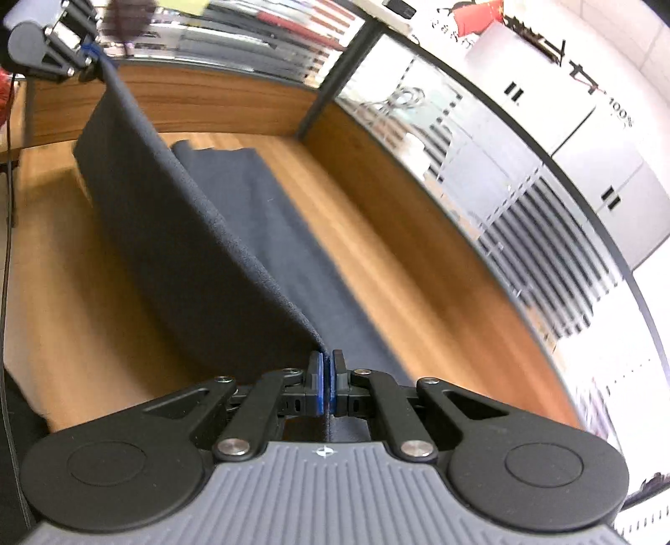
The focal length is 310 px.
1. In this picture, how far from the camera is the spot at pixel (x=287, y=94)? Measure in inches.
Maybe 19.9 inches.
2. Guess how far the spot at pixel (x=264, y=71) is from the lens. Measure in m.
I'd say 0.439 metres.
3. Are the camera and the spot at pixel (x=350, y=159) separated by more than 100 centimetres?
No
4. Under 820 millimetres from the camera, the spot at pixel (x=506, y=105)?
Yes
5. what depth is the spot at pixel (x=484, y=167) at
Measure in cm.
The camera is 47.1 centimetres from the spot at pixel (x=484, y=167).
